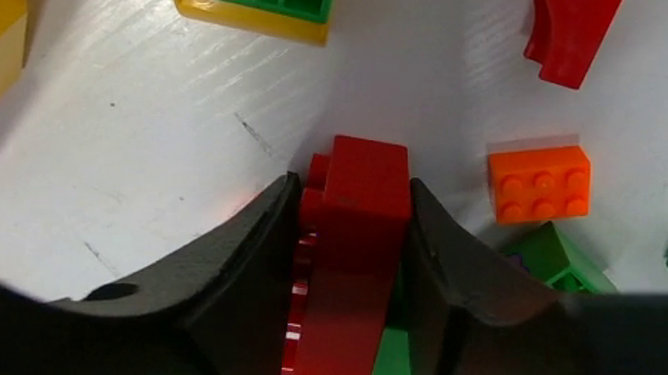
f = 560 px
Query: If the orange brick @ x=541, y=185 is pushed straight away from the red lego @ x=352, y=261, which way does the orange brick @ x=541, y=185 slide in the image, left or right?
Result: Right
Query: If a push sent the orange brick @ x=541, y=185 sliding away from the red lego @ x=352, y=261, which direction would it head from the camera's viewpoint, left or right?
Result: Right
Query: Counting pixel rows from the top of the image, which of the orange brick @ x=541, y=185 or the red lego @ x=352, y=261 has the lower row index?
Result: The orange brick
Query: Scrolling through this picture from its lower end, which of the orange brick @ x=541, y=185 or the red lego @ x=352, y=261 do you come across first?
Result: The red lego
